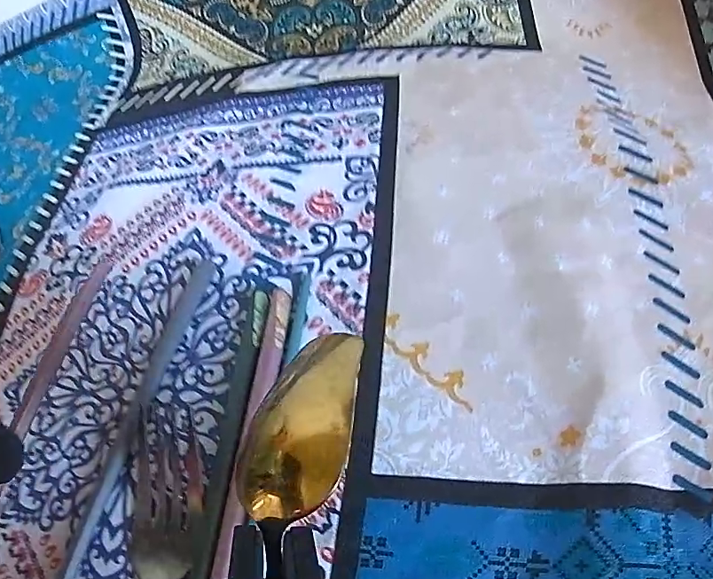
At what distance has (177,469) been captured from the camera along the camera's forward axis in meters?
0.16

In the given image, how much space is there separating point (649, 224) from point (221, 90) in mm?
226

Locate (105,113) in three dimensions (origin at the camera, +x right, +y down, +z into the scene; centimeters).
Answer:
(-15.0, -11.8, 30.7)

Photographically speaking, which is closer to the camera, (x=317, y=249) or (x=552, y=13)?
(x=317, y=249)

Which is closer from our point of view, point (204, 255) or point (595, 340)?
point (595, 340)

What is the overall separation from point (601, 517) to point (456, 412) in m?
0.05

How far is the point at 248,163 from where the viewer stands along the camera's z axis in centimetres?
24.1

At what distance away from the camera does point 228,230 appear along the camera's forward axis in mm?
222

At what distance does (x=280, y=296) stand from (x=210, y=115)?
0.13 metres

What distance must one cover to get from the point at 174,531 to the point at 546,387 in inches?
4.93

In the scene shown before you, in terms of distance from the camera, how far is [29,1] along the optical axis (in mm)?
316

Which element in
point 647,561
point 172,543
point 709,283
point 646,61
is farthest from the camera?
point 646,61

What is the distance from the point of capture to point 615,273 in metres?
0.18

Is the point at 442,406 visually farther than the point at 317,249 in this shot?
No

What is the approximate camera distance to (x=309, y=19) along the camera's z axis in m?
0.30

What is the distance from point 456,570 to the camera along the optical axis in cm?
13.3

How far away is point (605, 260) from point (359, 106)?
0.13 metres

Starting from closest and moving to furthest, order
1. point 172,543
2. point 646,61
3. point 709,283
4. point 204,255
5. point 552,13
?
point 172,543, point 709,283, point 204,255, point 646,61, point 552,13

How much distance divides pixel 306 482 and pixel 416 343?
2.85 inches

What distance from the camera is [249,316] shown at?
0.19 meters

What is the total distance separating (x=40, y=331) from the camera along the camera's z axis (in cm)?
21.2

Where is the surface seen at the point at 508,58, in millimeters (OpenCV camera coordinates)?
(81, -122, 260)

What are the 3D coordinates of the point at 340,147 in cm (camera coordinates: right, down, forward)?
(-0.5, -6.3, 23.9)
